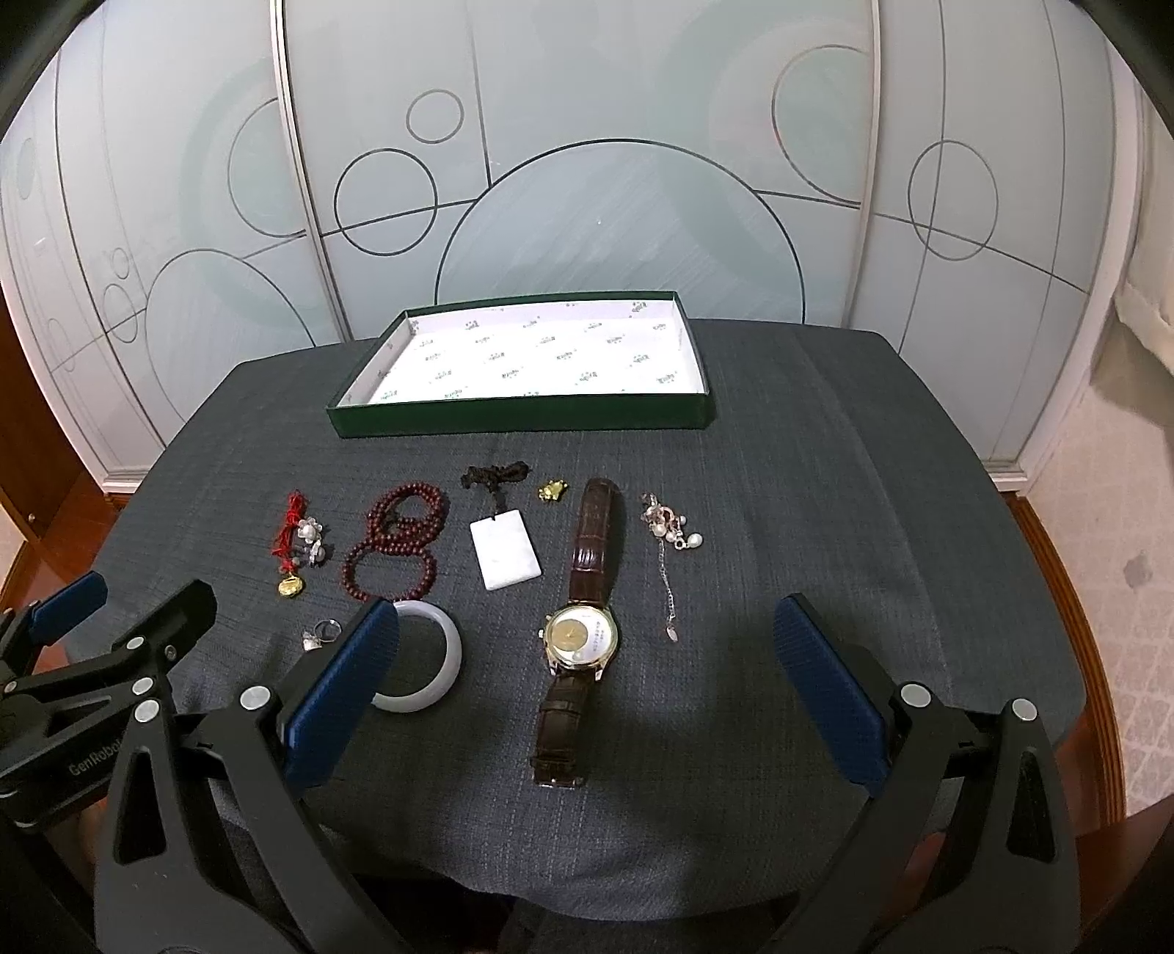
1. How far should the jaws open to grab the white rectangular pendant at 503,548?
It measures about 0.035 meters.
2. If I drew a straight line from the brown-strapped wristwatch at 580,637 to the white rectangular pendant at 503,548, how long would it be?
~0.080 meters
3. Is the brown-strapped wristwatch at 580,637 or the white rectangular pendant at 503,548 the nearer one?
The brown-strapped wristwatch, it seems.
